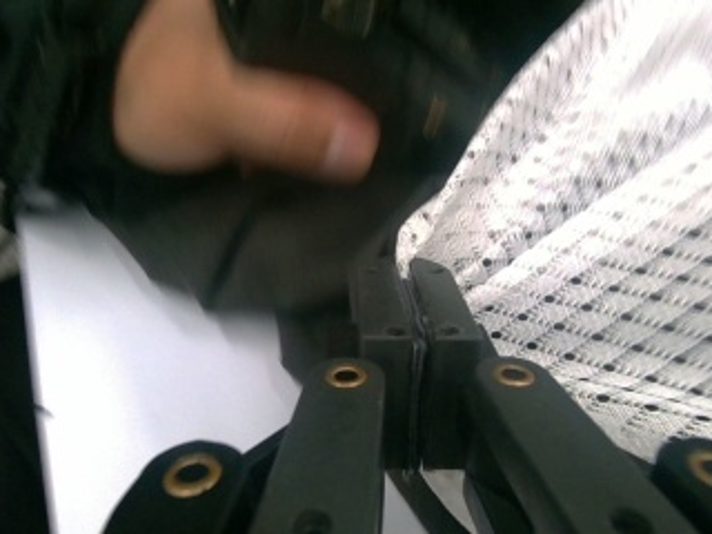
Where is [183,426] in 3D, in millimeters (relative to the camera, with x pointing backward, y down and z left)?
(-188, 62, 67)

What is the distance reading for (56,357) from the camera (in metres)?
0.198

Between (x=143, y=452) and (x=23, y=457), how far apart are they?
0.392 ft

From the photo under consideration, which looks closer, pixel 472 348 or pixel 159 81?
pixel 472 348

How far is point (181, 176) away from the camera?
0.186 meters

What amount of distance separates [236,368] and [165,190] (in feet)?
0.258

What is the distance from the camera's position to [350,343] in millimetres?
87

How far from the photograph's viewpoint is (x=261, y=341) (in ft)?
0.695

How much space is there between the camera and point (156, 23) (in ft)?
0.544

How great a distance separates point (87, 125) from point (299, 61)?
0.095 metres

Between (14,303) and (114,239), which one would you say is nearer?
(114,239)

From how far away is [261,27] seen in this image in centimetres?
13.9

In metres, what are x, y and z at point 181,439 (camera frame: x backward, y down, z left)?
(-0.185, 0.066, 0.067)

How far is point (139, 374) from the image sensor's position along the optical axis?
198 mm

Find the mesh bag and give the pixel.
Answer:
(641,256)

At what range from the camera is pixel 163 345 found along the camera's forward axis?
0.206 metres

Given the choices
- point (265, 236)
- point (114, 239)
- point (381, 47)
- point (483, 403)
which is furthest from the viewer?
point (114, 239)
